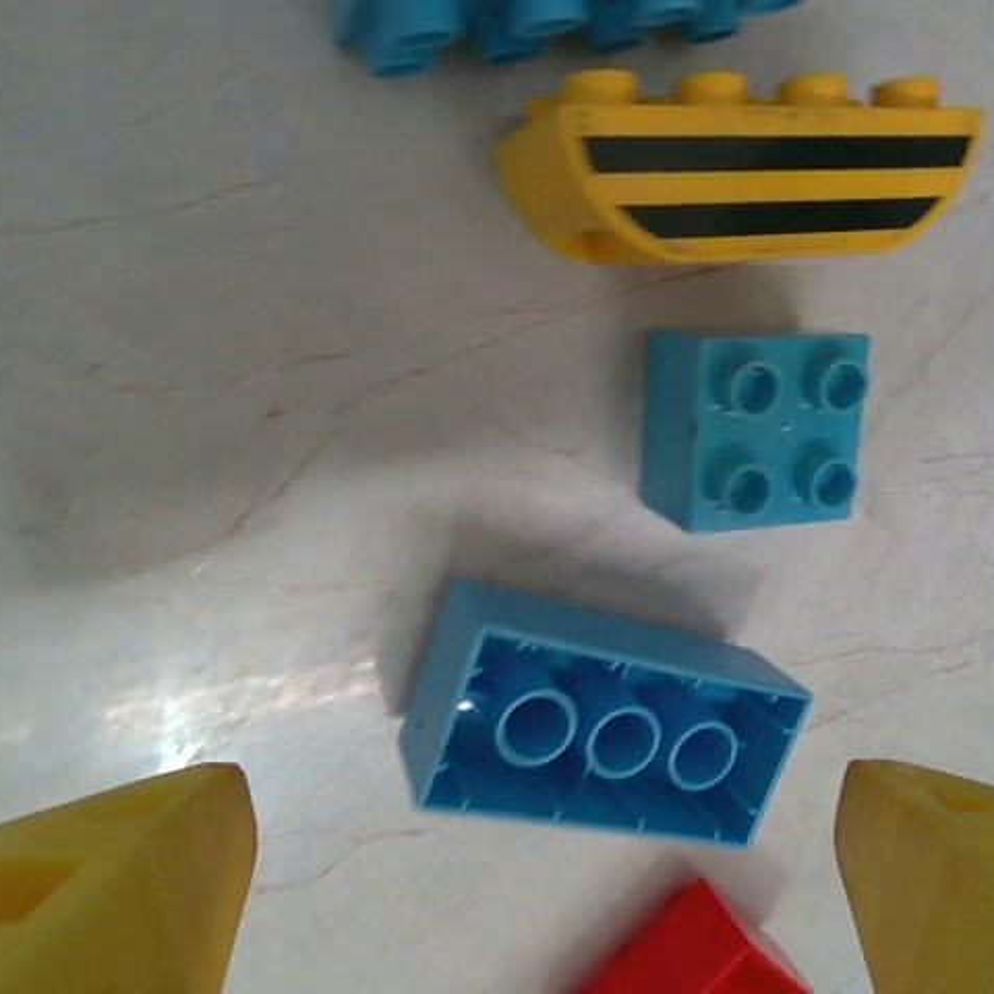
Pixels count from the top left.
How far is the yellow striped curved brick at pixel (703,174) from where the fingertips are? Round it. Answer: approx. 8 cm
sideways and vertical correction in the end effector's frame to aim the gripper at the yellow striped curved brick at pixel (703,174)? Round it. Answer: right: 2 cm and up: 6 cm
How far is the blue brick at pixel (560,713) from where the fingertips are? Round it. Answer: approx. 4 cm
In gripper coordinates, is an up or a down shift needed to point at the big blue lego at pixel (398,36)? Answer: up
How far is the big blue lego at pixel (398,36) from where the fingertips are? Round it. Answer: approx. 9 cm
